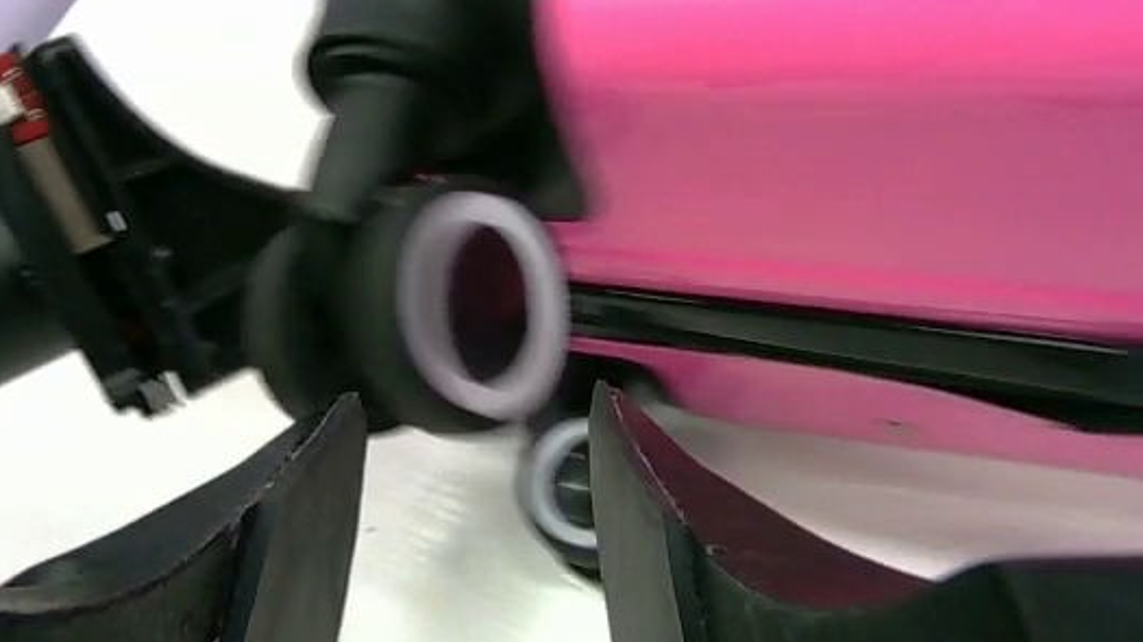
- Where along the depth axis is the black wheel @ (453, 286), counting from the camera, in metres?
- Roughly 0.165 metres.
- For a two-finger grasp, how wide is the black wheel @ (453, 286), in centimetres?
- 4.6 centimetres
